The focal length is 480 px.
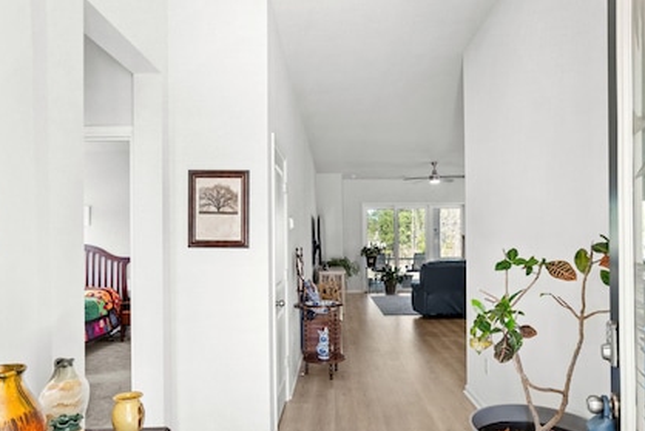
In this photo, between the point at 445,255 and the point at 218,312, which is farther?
the point at 445,255

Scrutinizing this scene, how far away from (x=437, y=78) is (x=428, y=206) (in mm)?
6983

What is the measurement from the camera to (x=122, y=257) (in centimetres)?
626

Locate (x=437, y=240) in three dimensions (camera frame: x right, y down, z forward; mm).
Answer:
(2738, 607, 11378)

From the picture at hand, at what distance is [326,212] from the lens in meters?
10.6

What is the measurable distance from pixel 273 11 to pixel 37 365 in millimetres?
2622

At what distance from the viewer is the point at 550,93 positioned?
237cm

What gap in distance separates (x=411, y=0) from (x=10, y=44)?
2418 mm

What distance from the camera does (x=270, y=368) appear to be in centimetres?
280

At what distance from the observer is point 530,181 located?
102 inches

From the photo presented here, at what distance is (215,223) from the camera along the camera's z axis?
2.82 metres

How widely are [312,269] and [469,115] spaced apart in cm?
474

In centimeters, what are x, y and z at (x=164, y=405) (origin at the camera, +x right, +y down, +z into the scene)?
(-87, 105, 262)

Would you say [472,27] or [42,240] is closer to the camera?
[42,240]

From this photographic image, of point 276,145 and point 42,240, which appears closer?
point 42,240

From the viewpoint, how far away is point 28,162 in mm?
1553

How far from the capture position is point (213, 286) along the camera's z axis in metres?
2.82

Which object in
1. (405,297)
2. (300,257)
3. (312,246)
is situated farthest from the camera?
(405,297)

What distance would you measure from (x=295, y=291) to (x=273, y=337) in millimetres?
1660

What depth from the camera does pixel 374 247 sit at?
1110cm

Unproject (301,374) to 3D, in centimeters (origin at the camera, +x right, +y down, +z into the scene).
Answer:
(-19, 149, 443)

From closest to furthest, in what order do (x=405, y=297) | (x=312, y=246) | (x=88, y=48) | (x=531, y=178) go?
(x=531, y=178), (x=88, y=48), (x=312, y=246), (x=405, y=297)

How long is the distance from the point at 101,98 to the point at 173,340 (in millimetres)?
1560
